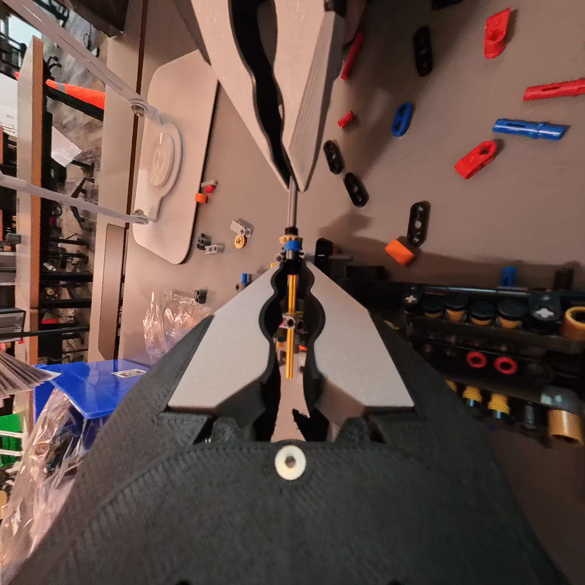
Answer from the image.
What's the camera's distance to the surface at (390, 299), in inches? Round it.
It's 5 in away.
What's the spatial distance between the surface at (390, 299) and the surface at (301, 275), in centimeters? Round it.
Approximately 5 cm.
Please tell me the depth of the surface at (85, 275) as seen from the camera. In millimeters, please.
It's about 1626 mm away.
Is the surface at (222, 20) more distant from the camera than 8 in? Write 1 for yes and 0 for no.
0
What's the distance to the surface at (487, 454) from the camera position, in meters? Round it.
0.05 m.
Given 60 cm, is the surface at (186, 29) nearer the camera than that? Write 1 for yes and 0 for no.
1
